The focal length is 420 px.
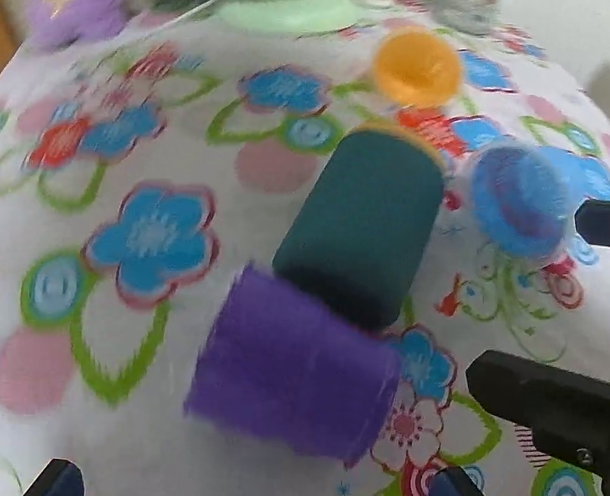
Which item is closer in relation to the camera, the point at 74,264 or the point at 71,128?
the point at 74,264

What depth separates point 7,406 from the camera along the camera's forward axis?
0.579 ft

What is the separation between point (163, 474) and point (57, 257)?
154 mm

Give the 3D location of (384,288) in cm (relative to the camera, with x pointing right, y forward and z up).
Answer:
(3.6, 18.7, -1.7)

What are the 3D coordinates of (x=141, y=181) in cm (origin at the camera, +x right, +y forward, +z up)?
(-11.1, 27.7, 5.0)

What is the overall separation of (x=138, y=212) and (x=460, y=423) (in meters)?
0.228

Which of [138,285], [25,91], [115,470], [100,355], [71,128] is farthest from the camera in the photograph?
[25,91]

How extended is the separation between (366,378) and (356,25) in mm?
437

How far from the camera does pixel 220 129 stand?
1.023 feet

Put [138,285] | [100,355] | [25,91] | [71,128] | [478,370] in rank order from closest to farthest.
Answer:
1. [478,370]
2. [100,355]
3. [138,285]
4. [71,128]
5. [25,91]

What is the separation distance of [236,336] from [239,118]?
22.5 centimetres

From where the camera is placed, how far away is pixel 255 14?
1.388 ft

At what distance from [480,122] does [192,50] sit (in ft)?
0.930

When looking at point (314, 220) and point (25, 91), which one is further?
point (25, 91)

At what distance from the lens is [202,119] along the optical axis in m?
0.320

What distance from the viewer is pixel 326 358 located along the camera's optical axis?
0.147 meters

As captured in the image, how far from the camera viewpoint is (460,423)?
0.190 m

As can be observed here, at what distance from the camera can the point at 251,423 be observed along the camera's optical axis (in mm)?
145

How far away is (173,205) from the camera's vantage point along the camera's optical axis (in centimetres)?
26.3

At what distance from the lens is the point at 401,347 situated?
0.213 m

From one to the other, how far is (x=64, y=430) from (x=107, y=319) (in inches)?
2.58

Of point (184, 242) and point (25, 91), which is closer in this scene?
point (184, 242)

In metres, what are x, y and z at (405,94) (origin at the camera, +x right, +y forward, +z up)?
(0.088, 0.346, 0.136)
